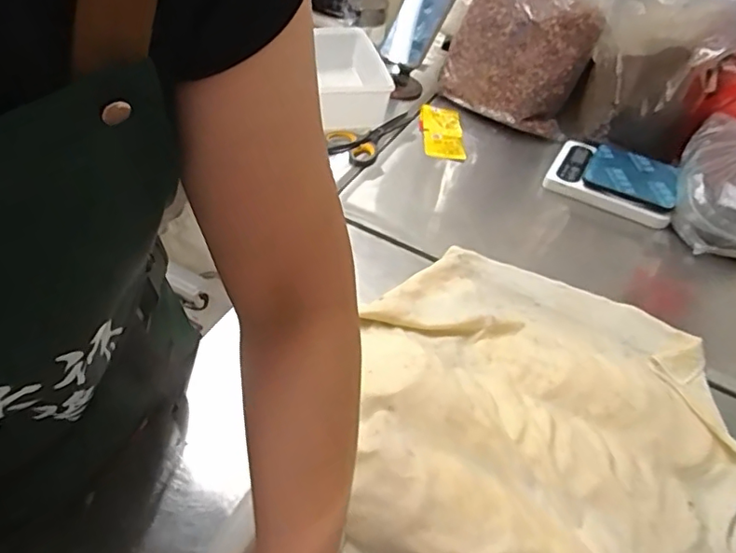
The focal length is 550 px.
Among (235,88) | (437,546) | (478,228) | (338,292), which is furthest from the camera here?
(478,228)

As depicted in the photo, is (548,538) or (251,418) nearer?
(251,418)

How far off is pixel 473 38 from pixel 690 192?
1.362ft

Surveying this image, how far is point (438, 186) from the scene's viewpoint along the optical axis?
1131 mm

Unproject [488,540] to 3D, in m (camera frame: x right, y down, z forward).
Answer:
(0.095, 0.215, 0.474)

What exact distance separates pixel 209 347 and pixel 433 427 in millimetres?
267

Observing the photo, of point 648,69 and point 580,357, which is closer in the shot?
point 580,357

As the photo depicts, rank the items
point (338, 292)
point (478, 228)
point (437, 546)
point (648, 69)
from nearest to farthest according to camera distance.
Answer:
point (338, 292)
point (437, 546)
point (648, 69)
point (478, 228)

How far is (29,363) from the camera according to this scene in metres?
0.246

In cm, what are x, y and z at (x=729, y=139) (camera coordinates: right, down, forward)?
(51.6, -20.0, 88.8)

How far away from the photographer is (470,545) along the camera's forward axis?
46.8 cm

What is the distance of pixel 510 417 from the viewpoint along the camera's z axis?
566 mm

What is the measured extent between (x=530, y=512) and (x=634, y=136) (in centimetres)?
68.1

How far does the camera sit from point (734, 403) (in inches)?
26.27

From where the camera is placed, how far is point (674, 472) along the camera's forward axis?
1.890 feet

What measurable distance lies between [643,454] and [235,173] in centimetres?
49.5

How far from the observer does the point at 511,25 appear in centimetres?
92.4

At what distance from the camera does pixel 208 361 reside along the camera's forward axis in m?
0.634

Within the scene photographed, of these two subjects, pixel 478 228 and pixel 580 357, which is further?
pixel 478 228

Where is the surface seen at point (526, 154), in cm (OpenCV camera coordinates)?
(26.9, -21.4, 101.4)

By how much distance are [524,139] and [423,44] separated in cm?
24.7

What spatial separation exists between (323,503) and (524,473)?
0.276 m

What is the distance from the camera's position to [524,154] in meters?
1.014
